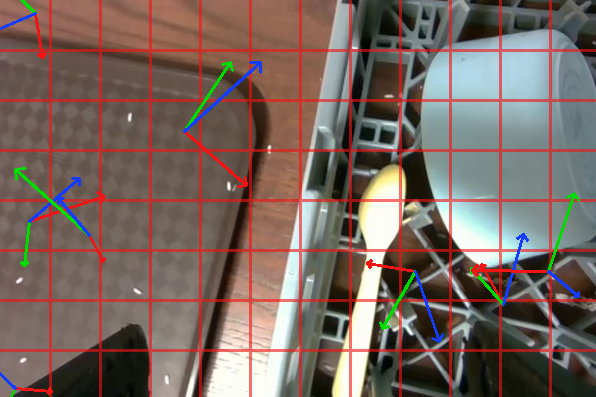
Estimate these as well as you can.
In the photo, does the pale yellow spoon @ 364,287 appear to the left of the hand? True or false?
false
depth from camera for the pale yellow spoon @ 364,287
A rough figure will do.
25 centimetres
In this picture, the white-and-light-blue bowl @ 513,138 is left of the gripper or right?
right
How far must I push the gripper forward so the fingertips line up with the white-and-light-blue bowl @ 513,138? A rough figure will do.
9 centimetres
